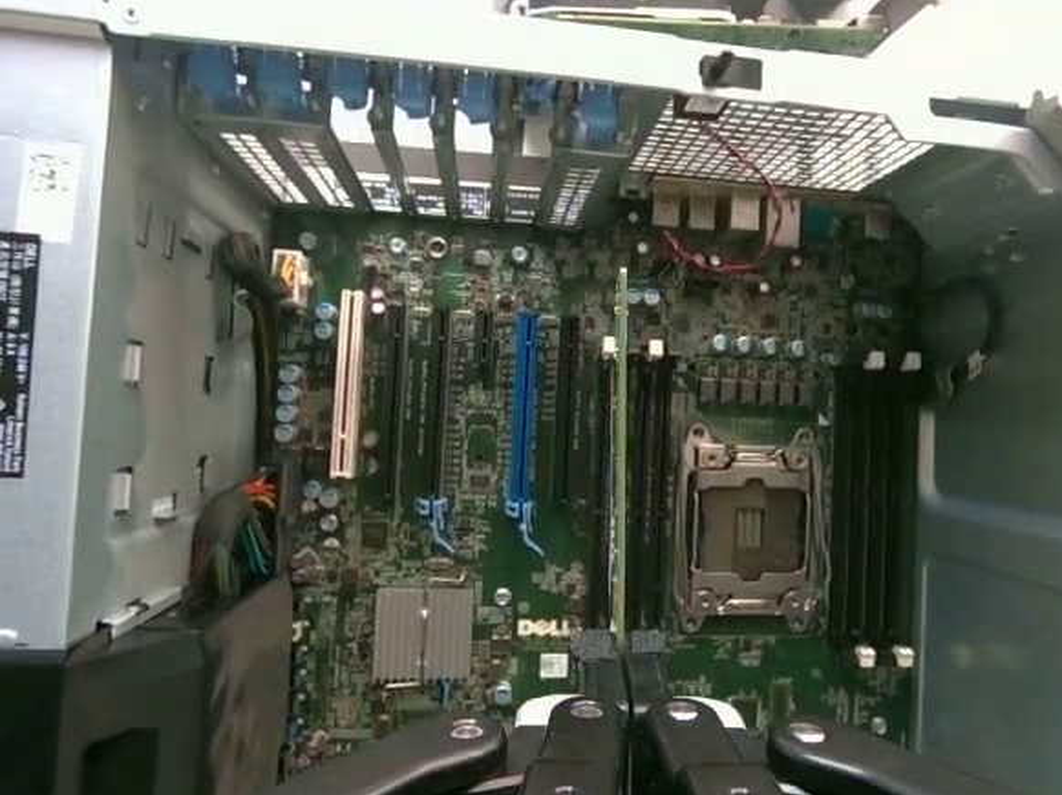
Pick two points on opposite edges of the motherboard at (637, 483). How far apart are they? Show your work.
Actual size ≈ 29.5 cm
Edge pixels: (300, 492), (895, 477)
Apparent size = √((895 - 300)² + (492 - 477)²) = 595 px
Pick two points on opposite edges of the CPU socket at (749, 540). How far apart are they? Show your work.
Actual size ≈ 8.3 cm
Edge pixels: (747, 614), (752, 446)
Apparent size = √((752 - 747)² + (614 - 446)²) = 168 px
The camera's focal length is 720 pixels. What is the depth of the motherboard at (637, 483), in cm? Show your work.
Depth = focal length × actual size / apparent size = 720 × 29.5 / 595 = 35.7 cm
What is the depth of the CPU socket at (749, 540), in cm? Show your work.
Depth = focal length × actual size / apparent size = 720 × 8.3 / 168 = 35.6 cm
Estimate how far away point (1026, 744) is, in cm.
29.4
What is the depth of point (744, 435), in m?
0.364
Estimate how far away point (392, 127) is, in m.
0.241
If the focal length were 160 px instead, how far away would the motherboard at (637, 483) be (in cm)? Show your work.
Depth = focal length × actual size / apparent size = 160 × 29.5 / 595 = 7.9 cm
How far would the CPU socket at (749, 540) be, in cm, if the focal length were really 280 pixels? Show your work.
Depth = focal length × actual size / apparent size = 280 × 8.3 / 168 = 13.8 cm
